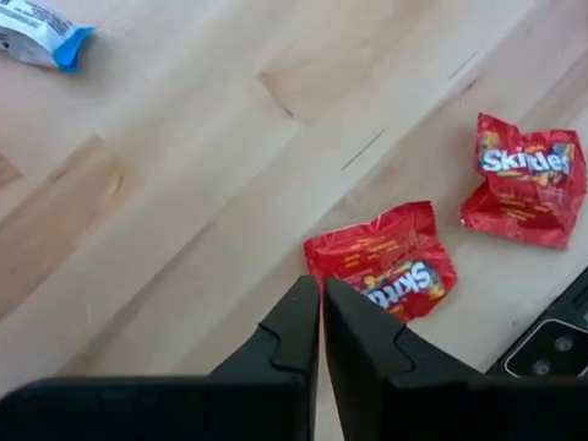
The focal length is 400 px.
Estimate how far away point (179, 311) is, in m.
0.238
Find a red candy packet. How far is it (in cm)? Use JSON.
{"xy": [522, 207], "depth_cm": 23.3}
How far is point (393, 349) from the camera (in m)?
0.066
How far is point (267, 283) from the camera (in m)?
0.240
